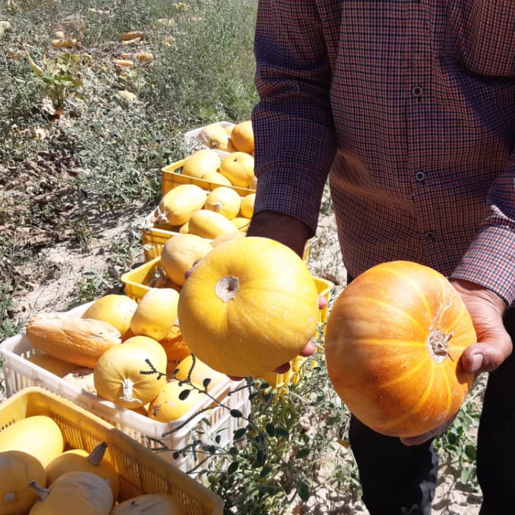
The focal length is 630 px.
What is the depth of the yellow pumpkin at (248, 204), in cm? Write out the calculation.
Edge pixels: (252, 193), (248, 219)
Real size ≈ 16.7 cm
Size in the image = √((252 - 248)² + (219 - 193)²) = 26 px
Depth = focal length × real size / size in the image = 630 × 16.7 / 26 = 404.7 cm
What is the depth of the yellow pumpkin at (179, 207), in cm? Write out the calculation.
Edge pixels: (164, 221), (200, 187)
Real size ≈ 30.4 cm
Size in the image = √((200 - 164)² + (221 - 187)²) = 50 px
Depth = focal length × real size / size in the image = 630 × 30.4 / 50 = 383.0 cm
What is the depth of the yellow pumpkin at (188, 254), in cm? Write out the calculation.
Edge pixels: (207, 239), (172, 281)
Real size ≈ 27.6 cm
Size in the image = √((207 - 172)² + (281 - 239)²) = 55 px
Depth = focal length × real size / size in the image = 630 × 27.6 / 55 = 316.1 cm
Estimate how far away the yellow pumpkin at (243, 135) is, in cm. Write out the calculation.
Edge pixels: (248, 120), (248, 153)
Real size ≈ 25.8 cm
Size in the image = 153 - 120 = 33 px
Depth = focal length × real size / size in the image = 630 × 25.8 / 33 = 492.5 cm
